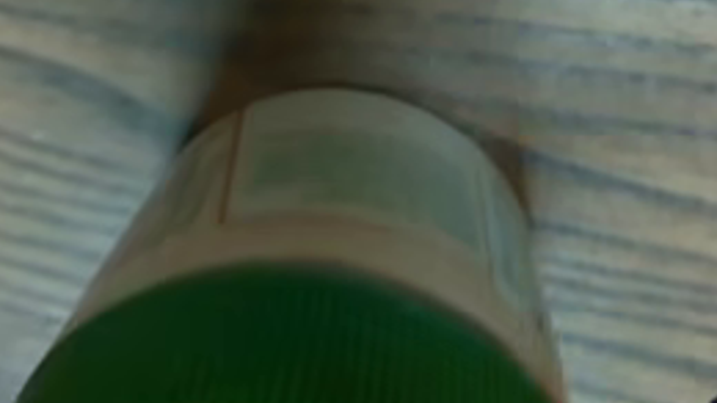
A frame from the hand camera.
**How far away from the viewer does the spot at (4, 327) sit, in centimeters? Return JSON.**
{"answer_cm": 17.4}

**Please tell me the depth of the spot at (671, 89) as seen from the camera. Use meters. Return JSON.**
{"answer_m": 0.145}

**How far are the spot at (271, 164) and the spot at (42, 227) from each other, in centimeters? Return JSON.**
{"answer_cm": 6.5}

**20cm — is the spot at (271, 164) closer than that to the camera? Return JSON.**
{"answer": true}

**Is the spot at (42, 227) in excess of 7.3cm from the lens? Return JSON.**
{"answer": true}

